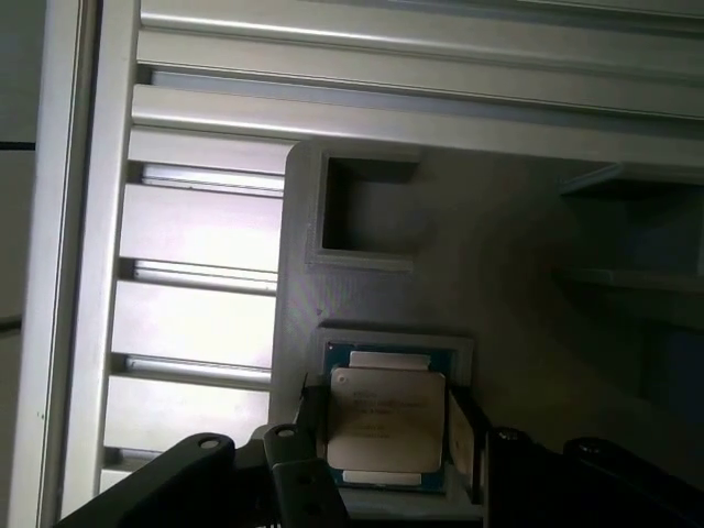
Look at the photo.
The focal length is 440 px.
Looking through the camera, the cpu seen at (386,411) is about 156 millimetres away.
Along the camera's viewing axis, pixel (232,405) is 179 millimetres out.
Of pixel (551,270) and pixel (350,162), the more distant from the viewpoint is pixel (551,270).
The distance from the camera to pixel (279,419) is 170 millimetres.
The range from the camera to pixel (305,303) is 168 millimetres.
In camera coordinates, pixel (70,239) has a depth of 178 millimetres.
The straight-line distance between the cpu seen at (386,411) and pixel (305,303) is 50 millimetres.
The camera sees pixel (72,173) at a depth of 175 millimetres.
